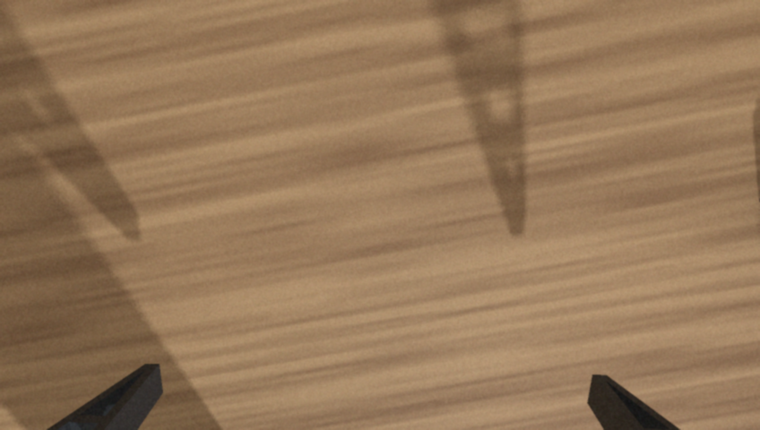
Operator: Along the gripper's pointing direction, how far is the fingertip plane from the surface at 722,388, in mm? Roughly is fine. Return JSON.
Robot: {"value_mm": 30}
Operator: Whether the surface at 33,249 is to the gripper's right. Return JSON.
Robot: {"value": false}
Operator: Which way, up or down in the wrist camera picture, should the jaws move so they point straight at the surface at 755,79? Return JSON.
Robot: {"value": "up"}
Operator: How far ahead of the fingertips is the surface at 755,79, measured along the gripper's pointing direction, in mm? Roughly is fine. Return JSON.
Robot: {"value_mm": 31}
